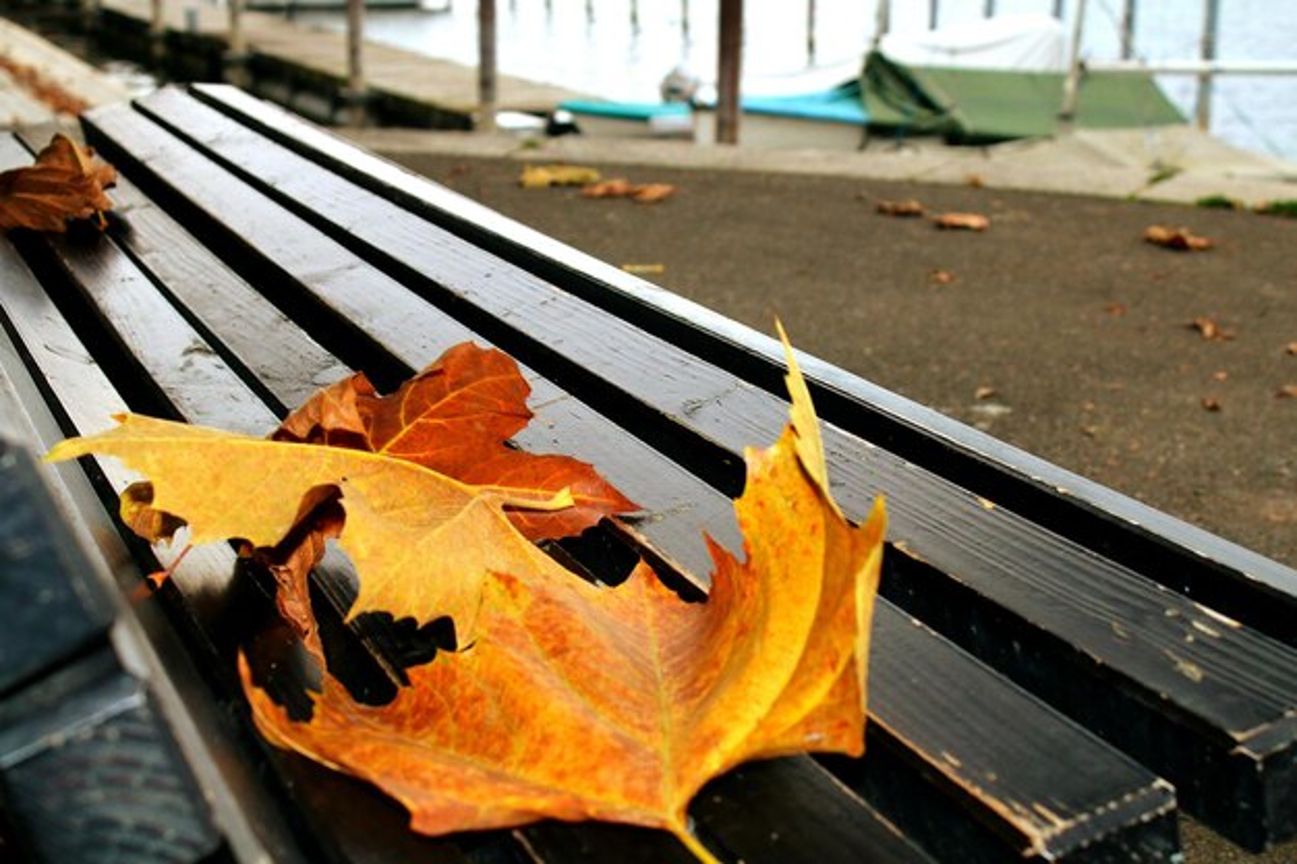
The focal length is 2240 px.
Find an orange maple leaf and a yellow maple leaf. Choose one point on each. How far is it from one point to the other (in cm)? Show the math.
Orange maple leaf: pixel (463, 434), depth ≈ 78.5 cm
Yellow maple leaf: pixel (632, 672), depth ≈ 66.8 cm
Gap in the image plane ≈ 9.3 cm
Depth gap = 78.5 - 66.8 = 11.7 cm
Straight-line distance = √(gap in the image plane² + depth gap²) = √(9.3² + 11.7²) = 14.9 cm
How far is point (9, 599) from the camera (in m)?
0.520
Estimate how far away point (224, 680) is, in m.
0.689
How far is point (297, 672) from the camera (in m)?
0.696
